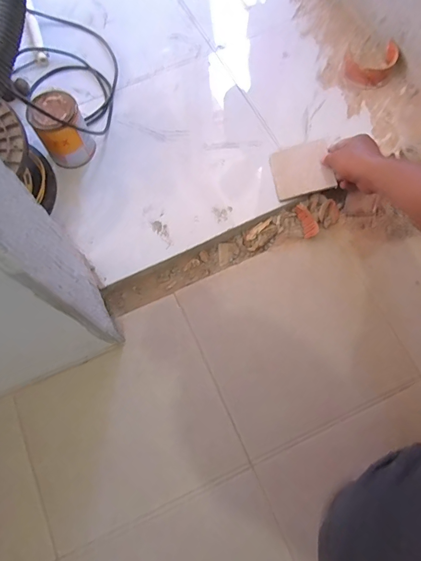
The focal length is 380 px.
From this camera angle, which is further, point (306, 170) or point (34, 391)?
point (306, 170)

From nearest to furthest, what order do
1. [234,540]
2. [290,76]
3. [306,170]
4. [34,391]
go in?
1. [234,540]
2. [34,391]
3. [306,170]
4. [290,76]

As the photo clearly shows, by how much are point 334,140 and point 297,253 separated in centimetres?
23.4

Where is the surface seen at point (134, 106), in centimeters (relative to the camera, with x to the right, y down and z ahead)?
(-15.3, -35.0, 75.8)

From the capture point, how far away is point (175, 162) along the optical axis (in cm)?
71.0

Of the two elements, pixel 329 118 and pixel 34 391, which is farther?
pixel 329 118

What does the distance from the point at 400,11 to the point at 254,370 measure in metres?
0.728

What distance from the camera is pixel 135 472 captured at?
0.569 meters

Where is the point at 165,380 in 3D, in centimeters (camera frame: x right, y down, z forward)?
(-7.2, 15.9, 59.8)

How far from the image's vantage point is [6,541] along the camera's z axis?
54.5 cm

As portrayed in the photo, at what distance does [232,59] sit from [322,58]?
18.8 centimetres

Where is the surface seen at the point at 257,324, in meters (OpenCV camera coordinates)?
(0.079, 0.075, 0.635)

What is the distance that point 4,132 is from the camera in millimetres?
591

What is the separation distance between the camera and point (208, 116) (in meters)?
0.746

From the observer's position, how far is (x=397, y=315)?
2.064ft

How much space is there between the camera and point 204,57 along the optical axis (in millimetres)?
810

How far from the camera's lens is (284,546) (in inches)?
21.03

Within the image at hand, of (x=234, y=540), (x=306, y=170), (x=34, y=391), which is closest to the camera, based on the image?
(x=234, y=540)

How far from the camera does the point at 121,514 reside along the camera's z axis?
559 millimetres

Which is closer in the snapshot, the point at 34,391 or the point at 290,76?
the point at 34,391

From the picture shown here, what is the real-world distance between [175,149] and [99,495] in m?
0.605

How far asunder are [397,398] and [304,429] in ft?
0.508

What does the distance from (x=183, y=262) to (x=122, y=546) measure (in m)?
0.446
